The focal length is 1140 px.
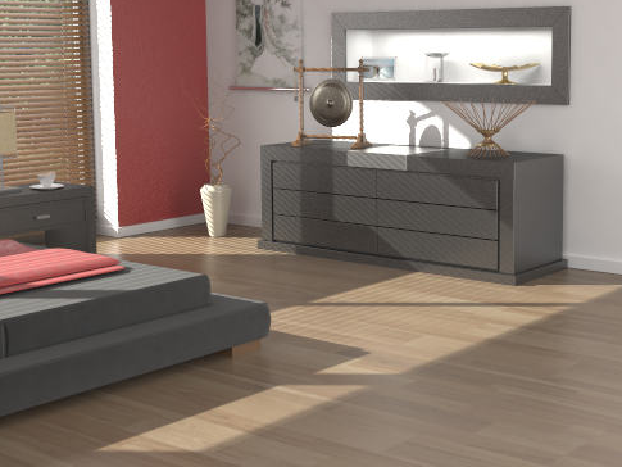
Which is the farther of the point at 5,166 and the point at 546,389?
the point at 5,166

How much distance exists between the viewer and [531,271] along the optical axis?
5679mm

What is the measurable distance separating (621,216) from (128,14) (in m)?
3.26

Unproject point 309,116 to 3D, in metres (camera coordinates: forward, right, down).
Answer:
(7.06, -0.01, -0.73)

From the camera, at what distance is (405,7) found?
21.2ft

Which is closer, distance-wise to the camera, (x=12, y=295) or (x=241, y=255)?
(x=12, y=295)

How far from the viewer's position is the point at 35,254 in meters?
4.61

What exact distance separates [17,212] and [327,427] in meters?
2.93

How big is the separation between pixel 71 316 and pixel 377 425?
1.14 metres

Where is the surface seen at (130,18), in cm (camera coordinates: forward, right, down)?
(706, -112, -133)

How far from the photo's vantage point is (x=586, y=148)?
584 cm

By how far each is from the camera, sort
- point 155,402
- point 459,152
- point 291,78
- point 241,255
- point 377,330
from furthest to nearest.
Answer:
point 291,78 > point 241,255 > point 459,152 > point 377,330 > point 155,402

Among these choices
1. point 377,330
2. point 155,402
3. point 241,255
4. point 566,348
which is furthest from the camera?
point 241,255

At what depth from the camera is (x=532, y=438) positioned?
3.45m

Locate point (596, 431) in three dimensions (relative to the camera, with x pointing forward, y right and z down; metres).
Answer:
(3.49, 0.88, 0.61)

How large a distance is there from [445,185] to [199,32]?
2.49m

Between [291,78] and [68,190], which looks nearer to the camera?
[68,190]

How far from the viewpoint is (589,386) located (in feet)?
12.9

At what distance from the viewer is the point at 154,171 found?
734cm

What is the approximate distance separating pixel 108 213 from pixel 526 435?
427 centimetres

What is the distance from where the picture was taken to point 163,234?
725cm

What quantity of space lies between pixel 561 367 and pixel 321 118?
276 centimetres

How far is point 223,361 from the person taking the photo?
435 cm
